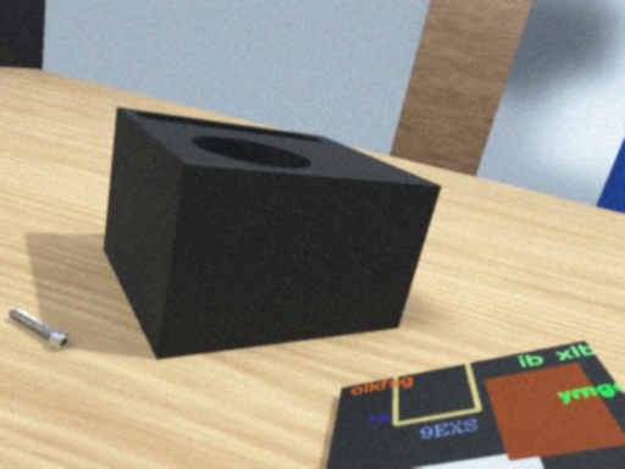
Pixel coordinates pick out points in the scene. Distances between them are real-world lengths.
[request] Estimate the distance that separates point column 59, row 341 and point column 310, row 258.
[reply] 98 millimetres
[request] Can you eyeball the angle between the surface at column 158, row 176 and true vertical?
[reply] 0°
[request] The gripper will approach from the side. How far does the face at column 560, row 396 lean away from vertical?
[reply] 59°
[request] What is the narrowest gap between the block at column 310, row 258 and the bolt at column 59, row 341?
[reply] 28 millimetres
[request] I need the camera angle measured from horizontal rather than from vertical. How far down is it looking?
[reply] 18°
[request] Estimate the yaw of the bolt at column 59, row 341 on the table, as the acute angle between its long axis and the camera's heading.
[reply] 66°
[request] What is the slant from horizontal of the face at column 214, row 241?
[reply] 90°
